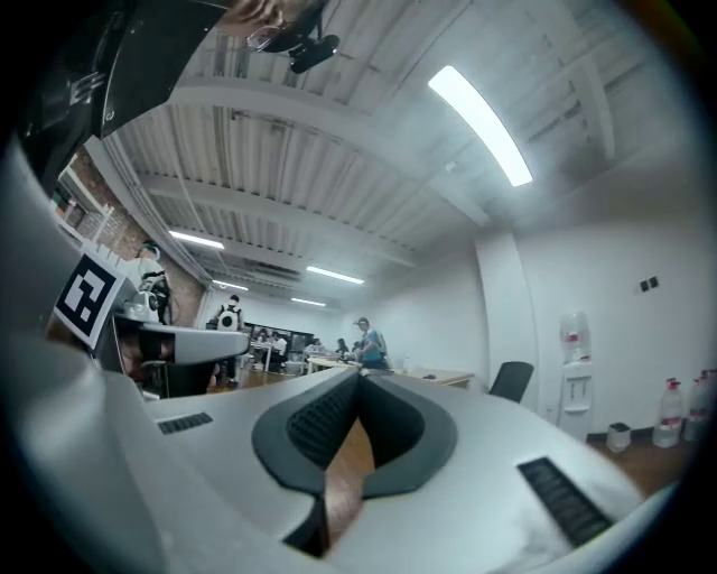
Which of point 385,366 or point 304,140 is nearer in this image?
point 304,140

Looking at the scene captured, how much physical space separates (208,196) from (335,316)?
16.251ft

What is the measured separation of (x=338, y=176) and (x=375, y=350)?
2723mm

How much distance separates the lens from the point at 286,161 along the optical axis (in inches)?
66.75

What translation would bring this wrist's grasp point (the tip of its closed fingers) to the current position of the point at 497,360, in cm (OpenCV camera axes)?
(154.2, 79.4, 134.2)

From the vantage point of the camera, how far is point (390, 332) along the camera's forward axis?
11.543ft

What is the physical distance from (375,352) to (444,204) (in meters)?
2.602

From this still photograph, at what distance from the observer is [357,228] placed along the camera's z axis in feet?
9.331

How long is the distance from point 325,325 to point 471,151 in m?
5.764

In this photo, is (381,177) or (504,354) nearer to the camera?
(504,354)

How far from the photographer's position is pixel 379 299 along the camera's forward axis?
4176mm

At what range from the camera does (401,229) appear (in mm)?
2779

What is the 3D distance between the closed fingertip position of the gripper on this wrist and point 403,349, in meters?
3.307

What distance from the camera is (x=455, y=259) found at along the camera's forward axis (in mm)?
2460

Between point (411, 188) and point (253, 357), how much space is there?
213.17 inches

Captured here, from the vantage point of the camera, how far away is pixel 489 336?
5.335 ft

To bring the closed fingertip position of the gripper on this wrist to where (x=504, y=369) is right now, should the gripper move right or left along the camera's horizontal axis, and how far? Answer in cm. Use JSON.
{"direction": "right", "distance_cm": 114.2}

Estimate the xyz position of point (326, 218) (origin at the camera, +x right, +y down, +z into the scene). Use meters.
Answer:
(-0.516, -1.071, 2.649)

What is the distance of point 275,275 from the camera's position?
4571mm

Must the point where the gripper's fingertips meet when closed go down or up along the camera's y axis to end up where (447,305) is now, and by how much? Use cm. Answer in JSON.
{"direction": "down", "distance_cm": 29.2}

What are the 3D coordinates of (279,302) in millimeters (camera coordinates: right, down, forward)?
(-2593, 622, 5277)

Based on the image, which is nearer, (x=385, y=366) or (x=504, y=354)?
(x=504, y=354)

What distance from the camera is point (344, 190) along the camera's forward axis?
208.8 centimetres

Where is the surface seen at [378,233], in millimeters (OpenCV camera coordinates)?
(359, -889, 2952)

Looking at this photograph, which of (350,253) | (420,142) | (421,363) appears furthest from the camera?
(350,253)

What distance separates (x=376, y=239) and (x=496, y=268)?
6.410 ft

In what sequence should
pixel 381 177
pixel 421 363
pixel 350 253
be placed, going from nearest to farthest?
1. pixel 381 177
2. pixel 421 363
3. pixel 350 253
